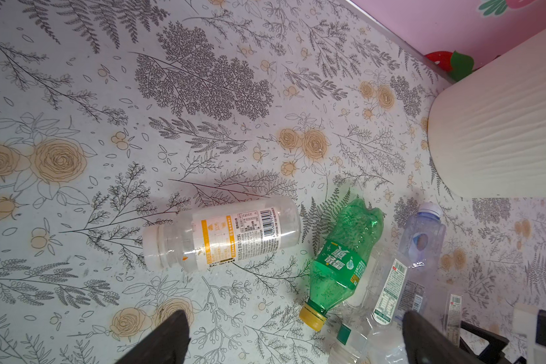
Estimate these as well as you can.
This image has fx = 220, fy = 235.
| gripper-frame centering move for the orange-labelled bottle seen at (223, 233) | Left 7cm / down 4cm |
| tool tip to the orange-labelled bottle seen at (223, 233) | 14cm |
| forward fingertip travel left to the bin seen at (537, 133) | 22cm |
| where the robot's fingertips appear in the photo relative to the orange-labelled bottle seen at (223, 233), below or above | Below |
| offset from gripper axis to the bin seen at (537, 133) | Right 31cm / up 3cm |
